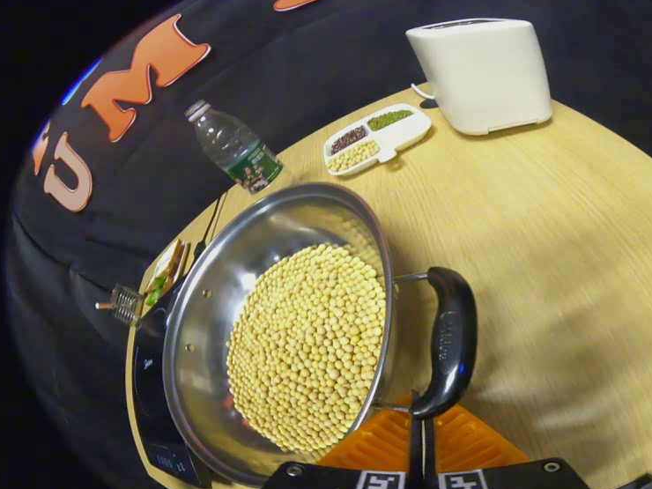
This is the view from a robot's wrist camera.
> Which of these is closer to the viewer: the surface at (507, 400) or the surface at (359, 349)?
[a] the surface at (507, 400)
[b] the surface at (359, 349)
[a] the surface at (507, 400)
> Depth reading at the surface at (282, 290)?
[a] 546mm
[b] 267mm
[b] 267mm
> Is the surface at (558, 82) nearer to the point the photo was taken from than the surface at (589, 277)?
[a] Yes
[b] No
[b] No
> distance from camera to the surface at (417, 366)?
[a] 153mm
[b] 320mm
[a] 153mm
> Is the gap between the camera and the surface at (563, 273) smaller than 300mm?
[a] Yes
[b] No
[a] Yes
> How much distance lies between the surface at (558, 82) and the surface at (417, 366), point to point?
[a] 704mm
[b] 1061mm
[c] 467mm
[a] 704mm
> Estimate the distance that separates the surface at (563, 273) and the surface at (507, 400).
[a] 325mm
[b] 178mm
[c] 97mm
[c] 97mm
